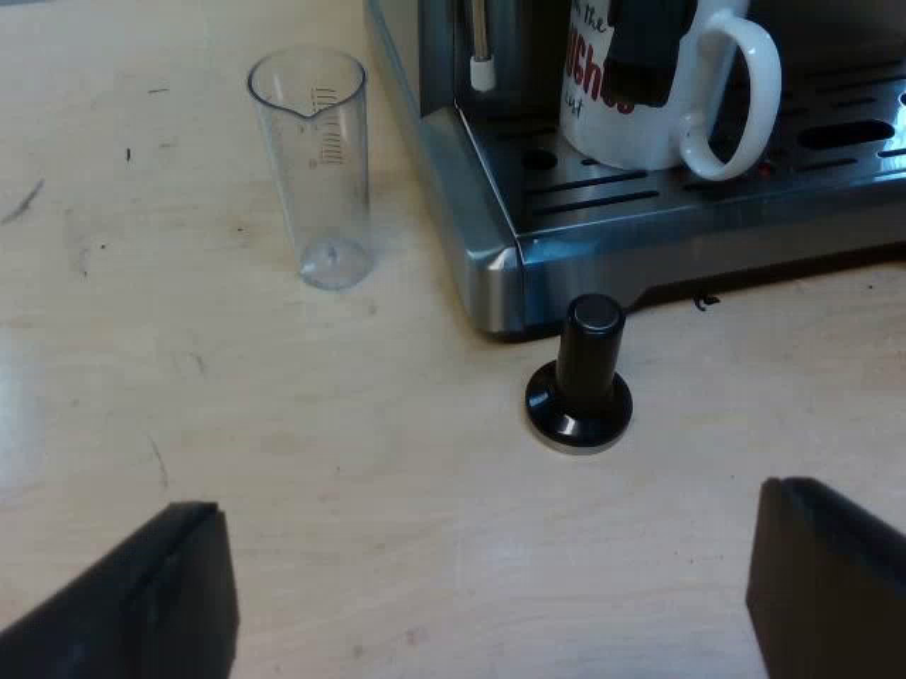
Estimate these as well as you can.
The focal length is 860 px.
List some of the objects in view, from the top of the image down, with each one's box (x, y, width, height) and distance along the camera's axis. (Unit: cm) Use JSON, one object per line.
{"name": "white mug", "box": [561, 0, 220, 181], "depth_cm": 24.8}
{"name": "silver espresso machine", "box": [365, 0, 541, 340], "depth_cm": 40.4}
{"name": "clear plastic measuring cup", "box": [248, 45, 126, 245], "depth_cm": 40.1}
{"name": "black coffee tamper", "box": [525, 294, 108, 161], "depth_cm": 38.0}

